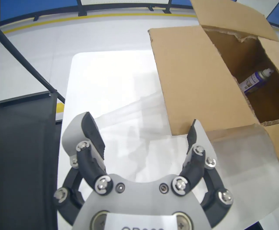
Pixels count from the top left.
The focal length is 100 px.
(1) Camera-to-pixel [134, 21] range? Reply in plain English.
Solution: From the viewpoint of this photo, pixel [134, 21] is 63.0 inches away.
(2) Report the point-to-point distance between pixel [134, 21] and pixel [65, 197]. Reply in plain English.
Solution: The Euclidean distance from pixel [134, 21] to pixel [65, 197] measures 86.1 inches.
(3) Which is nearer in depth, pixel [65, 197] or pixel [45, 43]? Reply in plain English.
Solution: Looking at pixel [65, 197] and pixel [45, 43], the camera sits closer to pixel [65, 197].
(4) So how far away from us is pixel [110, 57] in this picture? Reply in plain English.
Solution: Seen from the camera, pixel [110, 57] lies at a depth of 14.7 inches.
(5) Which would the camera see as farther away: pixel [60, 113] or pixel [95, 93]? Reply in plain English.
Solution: Comparing how far pixel [60, 113] and pixel [95, 93] are from the camera, the farther is pixel [60, 113].
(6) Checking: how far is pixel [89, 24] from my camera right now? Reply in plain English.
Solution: Along the camera's viewing axis, pixel [89, 24] is 58.0 inches out.
